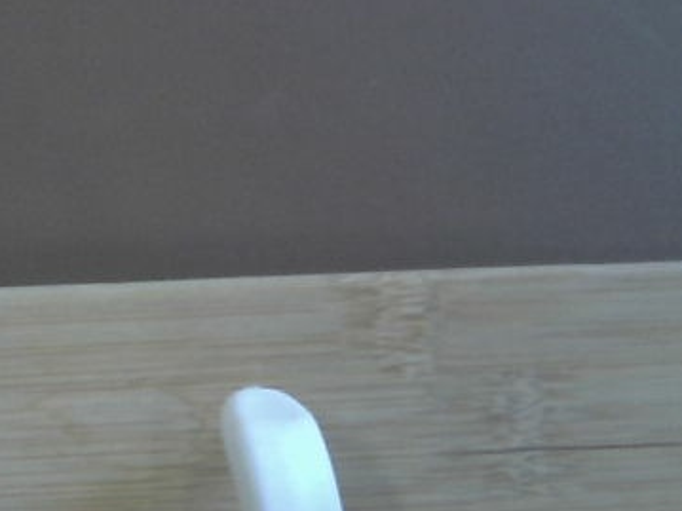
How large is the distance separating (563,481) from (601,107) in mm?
77

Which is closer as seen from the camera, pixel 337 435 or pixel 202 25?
pixel 337 435

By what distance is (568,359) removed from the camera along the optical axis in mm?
166

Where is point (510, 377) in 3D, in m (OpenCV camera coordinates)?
(0.031, 0.022, 0.165)

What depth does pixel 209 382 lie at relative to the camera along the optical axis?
157 mm

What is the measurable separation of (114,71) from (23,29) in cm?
2.0

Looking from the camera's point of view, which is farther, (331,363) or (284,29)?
(284,29)

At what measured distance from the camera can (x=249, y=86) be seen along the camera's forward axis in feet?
0.59

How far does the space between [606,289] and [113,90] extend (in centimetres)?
10.3

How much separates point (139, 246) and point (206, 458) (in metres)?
0.04

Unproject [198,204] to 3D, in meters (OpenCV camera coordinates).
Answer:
(-0.029, -0.010, 0.176)

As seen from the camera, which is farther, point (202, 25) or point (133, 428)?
point (202, 25)

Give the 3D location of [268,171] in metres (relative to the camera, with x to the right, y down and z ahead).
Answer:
(-0.015, -0.017, 0.179)

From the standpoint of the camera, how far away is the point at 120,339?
15.6 cm

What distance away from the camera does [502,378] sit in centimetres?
16.4

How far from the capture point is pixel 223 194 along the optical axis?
0.18 meters

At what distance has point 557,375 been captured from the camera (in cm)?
16.6

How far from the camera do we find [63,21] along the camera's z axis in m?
0.18

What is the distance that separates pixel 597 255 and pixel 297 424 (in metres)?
0.08

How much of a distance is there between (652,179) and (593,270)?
0.106 feet

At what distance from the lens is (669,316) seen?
170mm
